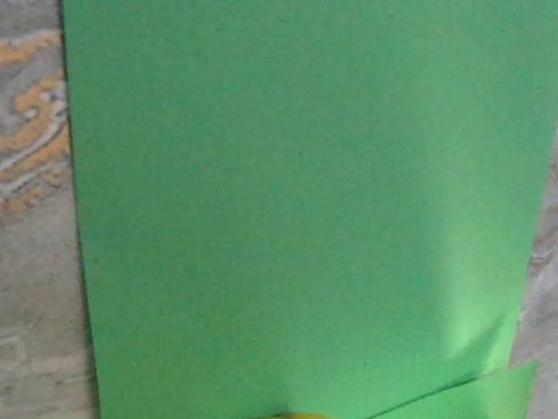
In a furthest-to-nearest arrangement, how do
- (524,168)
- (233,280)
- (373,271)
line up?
(524,168) > (373,271) > (233,280)

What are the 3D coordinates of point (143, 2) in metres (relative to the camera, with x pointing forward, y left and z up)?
(0.059, 0.014, 0.021)

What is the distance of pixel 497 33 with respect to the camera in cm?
10.5

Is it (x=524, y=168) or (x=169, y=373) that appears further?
(x=524, y=168)

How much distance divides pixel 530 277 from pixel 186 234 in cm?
10.5

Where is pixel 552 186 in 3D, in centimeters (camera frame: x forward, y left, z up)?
(13.9, -6.5, 0.5)

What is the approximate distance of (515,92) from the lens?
11.5 cm

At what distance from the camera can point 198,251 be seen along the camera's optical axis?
0.072m

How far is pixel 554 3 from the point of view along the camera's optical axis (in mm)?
117

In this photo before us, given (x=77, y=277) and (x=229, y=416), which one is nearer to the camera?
(x=77, y=277)

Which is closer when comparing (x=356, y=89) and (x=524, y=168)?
(x=356, y=89)

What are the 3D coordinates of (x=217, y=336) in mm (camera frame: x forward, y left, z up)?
(77, 8, -17)

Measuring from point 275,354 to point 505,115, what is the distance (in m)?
0.066

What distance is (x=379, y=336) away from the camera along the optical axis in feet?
0.337

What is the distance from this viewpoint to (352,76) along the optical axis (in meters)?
0.082

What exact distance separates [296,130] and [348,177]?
0.014m

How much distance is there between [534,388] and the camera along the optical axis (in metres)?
0.165

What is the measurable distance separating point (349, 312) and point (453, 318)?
0.115ft

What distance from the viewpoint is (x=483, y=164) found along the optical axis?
0.113 meters

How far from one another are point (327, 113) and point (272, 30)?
0.015 meters

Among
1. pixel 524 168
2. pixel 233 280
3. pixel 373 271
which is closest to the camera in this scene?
pixel 233 280

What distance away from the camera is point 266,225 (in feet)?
0.256

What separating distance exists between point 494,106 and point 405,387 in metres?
0.057
